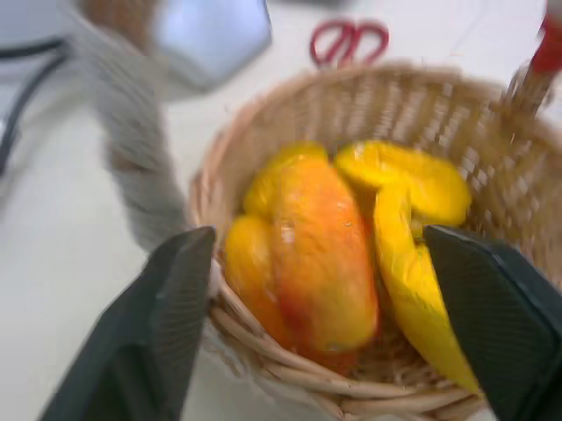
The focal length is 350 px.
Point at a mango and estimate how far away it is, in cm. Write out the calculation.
Pixel: (322, 265)
Endpoints: (273, 262), (367, 250)
Span in the image = sqrt((367 - 273)**2 + (262 - 250)**2) = 95 px
Real span ~ 4.6 cm
Distance from the camera = focal length * real span / span in the image = 350 * 4.6 / 95 = 16.9 cm
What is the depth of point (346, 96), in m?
0.25
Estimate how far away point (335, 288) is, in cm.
15.3
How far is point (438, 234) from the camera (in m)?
0.09
